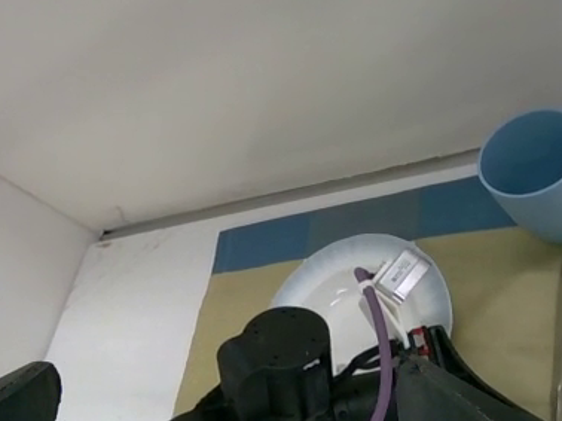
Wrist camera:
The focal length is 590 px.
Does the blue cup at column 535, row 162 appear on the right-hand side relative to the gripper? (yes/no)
yes
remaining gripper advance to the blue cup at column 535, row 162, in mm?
305 mm more.
